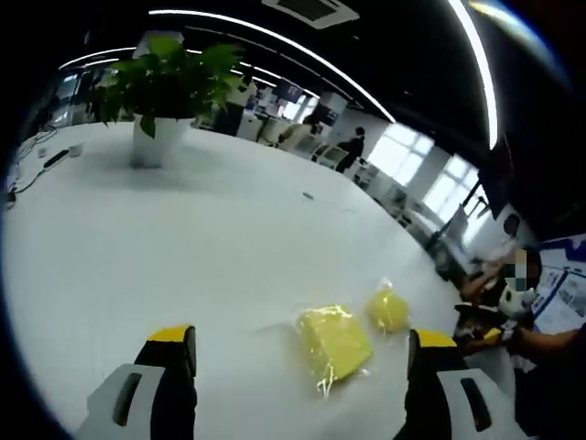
the spot at 454,167 / the white table @ 183,247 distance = 499 cm.
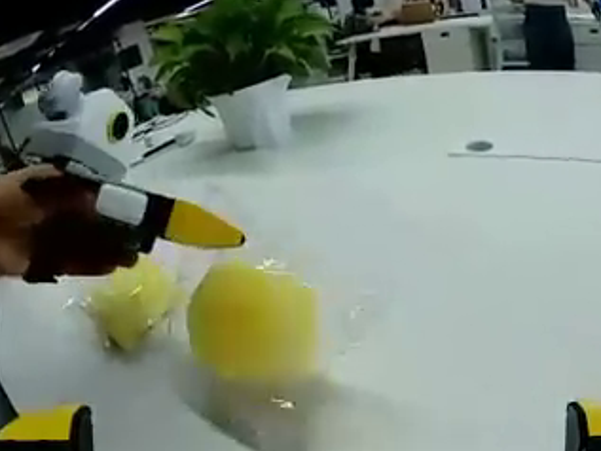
the spot at 507,207 / the spot at 266,324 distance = 29 cm.
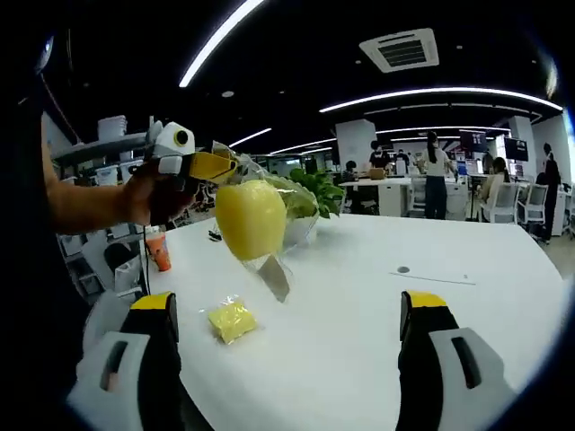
the round yellow silicone block @ 250,218 / the orange cup @ 160,252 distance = 72 cm.
